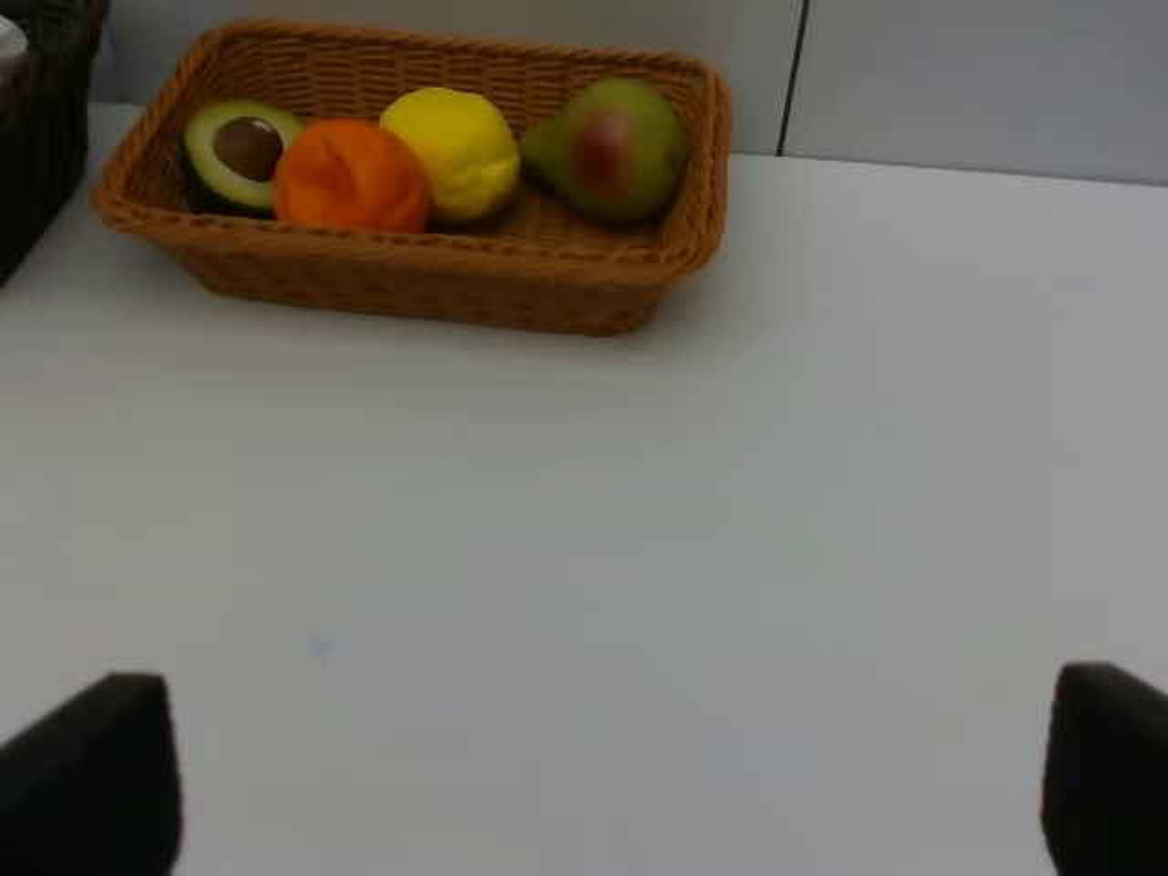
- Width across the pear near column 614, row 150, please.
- ~7.2cm
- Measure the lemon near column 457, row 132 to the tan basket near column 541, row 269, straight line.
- ~11.8cm
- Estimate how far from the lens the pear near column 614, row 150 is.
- ~54.2cm
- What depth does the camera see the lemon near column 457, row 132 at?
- ~54.8cm
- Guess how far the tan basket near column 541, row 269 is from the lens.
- ~47.2cm
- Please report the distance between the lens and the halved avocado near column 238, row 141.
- ~53.9cm
